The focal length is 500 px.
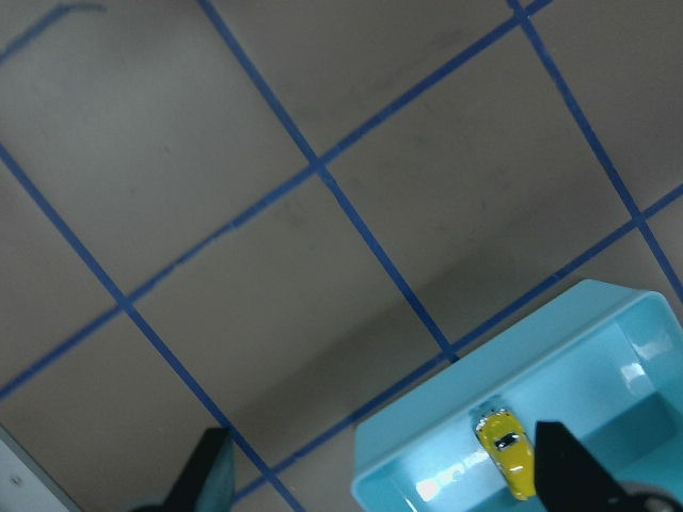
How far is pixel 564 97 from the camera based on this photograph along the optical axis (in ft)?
1.596

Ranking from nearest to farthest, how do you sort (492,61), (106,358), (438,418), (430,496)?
(438,418)
(492,61)
(106,358)
(430,496)

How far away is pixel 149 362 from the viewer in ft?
1.705

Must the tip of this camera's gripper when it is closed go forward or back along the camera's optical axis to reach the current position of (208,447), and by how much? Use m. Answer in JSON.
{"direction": "back", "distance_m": 0.029}

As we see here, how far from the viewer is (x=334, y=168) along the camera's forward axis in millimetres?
490

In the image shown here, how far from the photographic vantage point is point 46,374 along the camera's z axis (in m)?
0.518

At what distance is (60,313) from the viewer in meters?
0.506

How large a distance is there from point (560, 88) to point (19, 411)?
2.123 feet

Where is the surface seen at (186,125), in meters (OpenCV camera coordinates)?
(-0.152, -0.126, 0.478)

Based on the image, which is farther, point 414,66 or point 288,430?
point 288,430

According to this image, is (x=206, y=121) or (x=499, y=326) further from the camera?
(x=499, y=326)

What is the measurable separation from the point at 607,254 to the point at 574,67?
19.2cm

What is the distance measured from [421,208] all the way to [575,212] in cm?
16.0

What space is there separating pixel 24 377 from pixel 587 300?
0.577m

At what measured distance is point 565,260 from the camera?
0.517 meters

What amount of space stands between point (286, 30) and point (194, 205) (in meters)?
0.189

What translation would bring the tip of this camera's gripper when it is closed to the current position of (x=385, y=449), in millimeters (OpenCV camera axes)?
(27, 119, 292)

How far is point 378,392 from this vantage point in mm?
535

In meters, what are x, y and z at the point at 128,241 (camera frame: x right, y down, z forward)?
(-0.215, -0.015, 0.496)

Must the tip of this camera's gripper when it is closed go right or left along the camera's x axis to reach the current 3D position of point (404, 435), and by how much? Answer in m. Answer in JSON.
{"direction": "right", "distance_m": 0.045}

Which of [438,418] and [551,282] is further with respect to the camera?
[551,282]

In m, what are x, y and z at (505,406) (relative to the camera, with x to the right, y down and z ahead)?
(0.176, 0.164, 0.540)

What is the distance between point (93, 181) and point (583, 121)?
1.593 feet

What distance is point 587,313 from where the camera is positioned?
0.456 metres

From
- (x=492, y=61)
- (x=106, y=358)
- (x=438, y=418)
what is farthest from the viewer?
(x=106, y=358)

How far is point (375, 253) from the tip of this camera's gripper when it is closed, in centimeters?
35.3

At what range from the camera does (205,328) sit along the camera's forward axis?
515 millimetres
